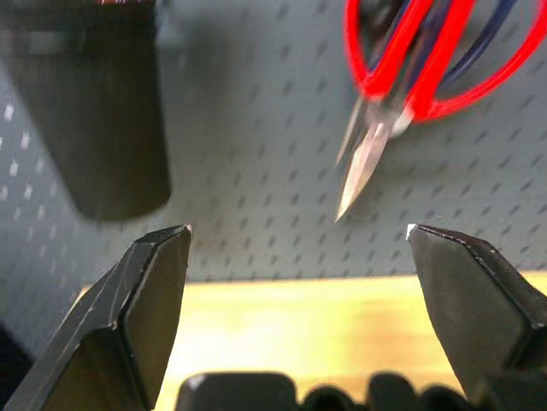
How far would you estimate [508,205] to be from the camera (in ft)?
0.870

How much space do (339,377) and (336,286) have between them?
8.2 centimetres

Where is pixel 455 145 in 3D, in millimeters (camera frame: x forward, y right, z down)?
(233, 128, -43)

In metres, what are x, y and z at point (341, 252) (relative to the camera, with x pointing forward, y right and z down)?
(0.307, 0.063, 0.041)

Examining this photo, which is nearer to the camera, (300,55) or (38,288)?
(300,55)

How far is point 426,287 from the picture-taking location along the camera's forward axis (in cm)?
9.5

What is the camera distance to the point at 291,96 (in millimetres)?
220

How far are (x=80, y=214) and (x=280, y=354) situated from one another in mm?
182

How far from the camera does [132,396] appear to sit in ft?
0.219

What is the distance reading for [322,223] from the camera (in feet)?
0.942

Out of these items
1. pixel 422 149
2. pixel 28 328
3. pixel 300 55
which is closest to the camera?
pixel 300 55

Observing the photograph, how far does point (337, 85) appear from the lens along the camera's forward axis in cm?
21.3

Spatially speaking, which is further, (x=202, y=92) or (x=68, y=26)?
(x=202, y=92)

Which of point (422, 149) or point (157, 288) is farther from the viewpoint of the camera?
point (422, 149)

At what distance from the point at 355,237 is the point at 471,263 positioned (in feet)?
0.724

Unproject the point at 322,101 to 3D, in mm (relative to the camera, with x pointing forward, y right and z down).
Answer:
(220, 33, -69)

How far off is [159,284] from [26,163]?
0.864 feet

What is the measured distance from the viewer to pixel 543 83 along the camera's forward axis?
0.205 meters

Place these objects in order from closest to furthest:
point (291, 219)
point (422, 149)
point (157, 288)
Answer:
point (157, 288)
point (422, 149)
point (291, 219)

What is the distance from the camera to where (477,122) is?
0.223 metres

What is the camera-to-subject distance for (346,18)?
0.183 m

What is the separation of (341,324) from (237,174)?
0.503 ft
